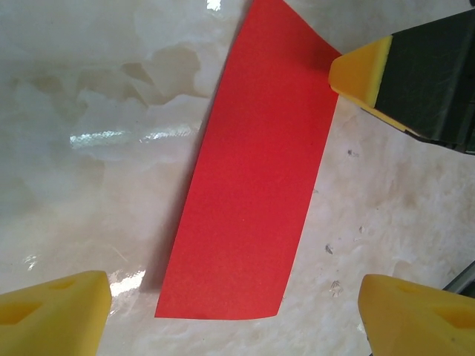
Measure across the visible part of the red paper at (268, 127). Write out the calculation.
Real size ≈ 19.8 cm
Edges: (215, 318), (299, 17)
Apparent size = √((299 - 215)² + (318 - 17)²) = 313 px
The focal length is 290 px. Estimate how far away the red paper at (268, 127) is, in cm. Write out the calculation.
Depth = focal length · real size / apparent size = 290 · 19.8 / 313 = 18.3 cm
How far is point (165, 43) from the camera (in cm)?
14.2
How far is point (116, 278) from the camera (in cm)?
14.4
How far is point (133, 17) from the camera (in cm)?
13.2
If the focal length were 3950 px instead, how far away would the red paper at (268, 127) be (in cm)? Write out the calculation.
Depth = focal length · real size / apparent size = 3950 · 19.8 / 313 = 249.9 cm
